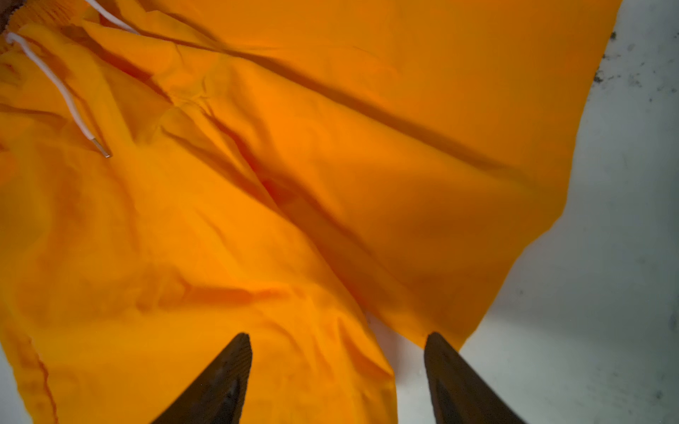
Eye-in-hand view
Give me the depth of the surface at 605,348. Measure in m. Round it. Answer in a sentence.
Measured from the camera, the surface at 605,348 is 0.15 meters away.
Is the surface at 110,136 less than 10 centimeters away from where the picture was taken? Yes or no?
No.
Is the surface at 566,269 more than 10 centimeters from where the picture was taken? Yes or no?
Yes.
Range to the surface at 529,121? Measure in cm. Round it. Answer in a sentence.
From where the picture was taken, the surface at 529,121 is about 17 centimeters away.
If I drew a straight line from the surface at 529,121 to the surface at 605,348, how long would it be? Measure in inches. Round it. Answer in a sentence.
The surface at 529,121 and the surface at 605,348 sit about 6 inches from each other.
